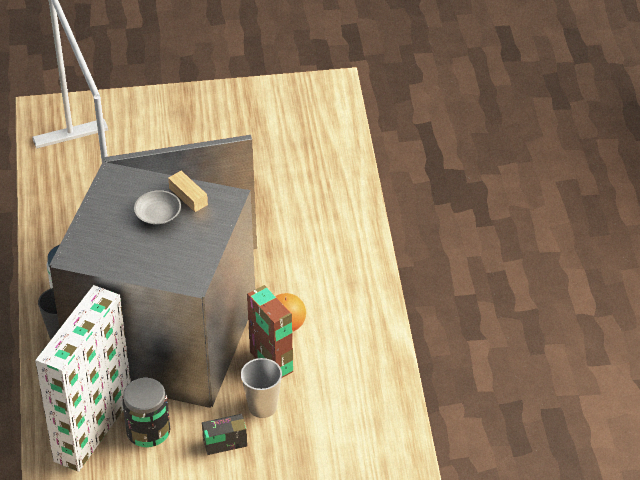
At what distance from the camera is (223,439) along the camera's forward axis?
3490 millimetres

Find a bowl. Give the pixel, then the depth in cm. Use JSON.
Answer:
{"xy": [157, 207], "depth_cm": 351.6}

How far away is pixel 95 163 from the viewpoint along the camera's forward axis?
13.277ft

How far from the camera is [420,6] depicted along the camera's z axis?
18.647 ft

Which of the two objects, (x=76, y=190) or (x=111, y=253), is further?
(x=76, y=190)

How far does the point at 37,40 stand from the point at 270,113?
163.9 cm

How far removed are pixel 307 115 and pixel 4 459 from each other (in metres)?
1.141

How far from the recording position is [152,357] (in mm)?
3527

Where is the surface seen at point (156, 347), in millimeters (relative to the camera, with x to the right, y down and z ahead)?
(-300, 197, 3502)

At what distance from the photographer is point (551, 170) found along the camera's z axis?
5.198 m

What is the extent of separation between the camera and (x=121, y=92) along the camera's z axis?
4.201 metres

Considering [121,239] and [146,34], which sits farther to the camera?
[146,34]

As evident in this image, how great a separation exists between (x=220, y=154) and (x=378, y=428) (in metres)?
0.604

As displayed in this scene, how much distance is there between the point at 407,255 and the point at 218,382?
4.809ft

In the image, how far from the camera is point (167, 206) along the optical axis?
3.518 m

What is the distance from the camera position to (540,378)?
4694 mm

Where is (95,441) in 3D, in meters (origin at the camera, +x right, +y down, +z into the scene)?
(-0.413, 0.371, 3.512)

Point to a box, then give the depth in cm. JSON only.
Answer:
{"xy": [84, 377], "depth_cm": 337.4}

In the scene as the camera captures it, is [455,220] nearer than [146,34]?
Yes
